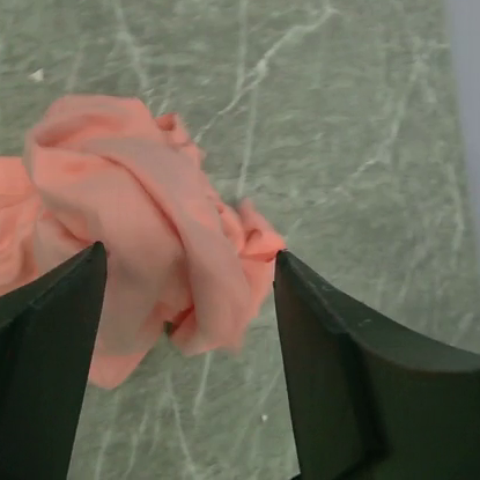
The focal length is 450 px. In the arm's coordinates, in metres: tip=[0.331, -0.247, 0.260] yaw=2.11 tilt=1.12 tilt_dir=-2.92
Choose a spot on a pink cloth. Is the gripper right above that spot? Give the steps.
Pink cloth: at (108, 172)
Spot straight below the gripper: (32, 264)
Gap right in the picture ≈ 0.021 m
Gap up in the picture ≈ 0.056 m
Picture right, in the arm's axes = (cos(yaw), sin(yaw)) = (cos(2.11), sin(2.11)) = (-0.513, 0.858)
Picture up, in the arm's axes = (-sin(yaw), cos(yaw)) = (-0.858, -0.513)
Move = gap right × picture right + gap up × picture up = 0.021 × (-0.513, 0.858) + 0.056 × (-0.858, -0.513) = (-0.059, -0.011) m
Goal = tip + move = (0.331, -0.247) + (-0.059, -0.011) = (0.272, -0.258) m
Length of the move = √((-0.059)² + (-0.011)²) = 0.060 m
Lined up (within 0.02 m)? 0.060 ≥ 0.02, so no
